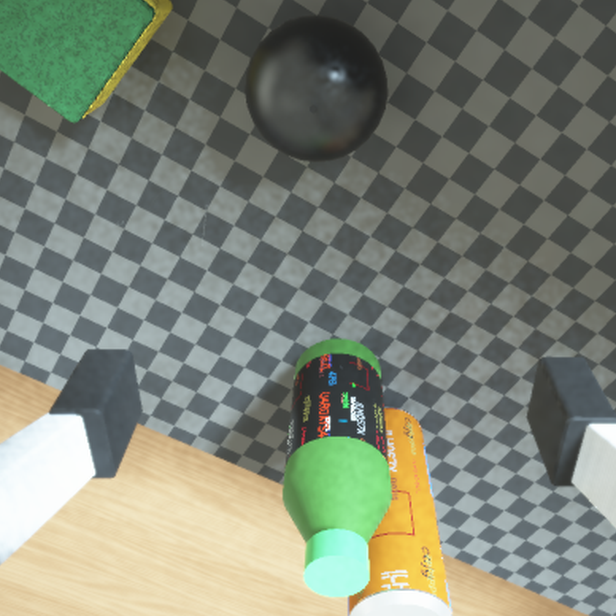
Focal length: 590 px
Lining up the fingers on the ball located at column 316, row 88 means moving them nine millimetres to the left and thirty-five millimetres up.
In the gripper's frame, the can located at column 404, row 554's up/down displacement from the approach line is one hundred ninety-five millimetres down.
For the fingertips to be even with the bottle located at column 337, row 462, the arm must advance one hundred four millimetres.
In gripper coordinates, the offset from the fingertips to the spot at column 358, row 408 is ten millimetres to the right, one hundred forty-four millimetres down and one hundred forty-three millimetres forward.
